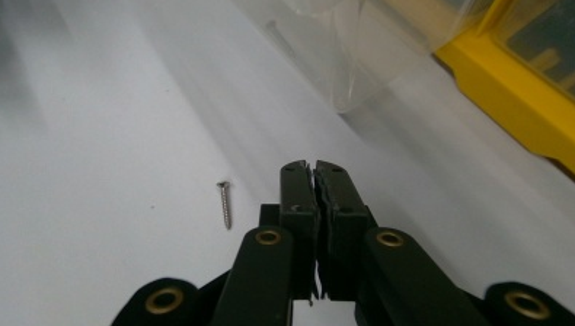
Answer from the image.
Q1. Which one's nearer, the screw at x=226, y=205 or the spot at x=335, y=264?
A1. Closer: the spot at x=335, y=264

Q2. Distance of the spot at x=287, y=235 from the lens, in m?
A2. Approximately 0.071 m.

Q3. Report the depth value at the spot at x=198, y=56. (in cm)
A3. Estimated at 20.2 cm.

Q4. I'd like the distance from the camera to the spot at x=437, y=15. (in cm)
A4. Roughly 13.1 cm.

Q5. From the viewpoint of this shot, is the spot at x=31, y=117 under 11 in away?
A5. Yes

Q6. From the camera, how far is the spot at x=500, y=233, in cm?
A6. I'd estimate 14.8 cm.

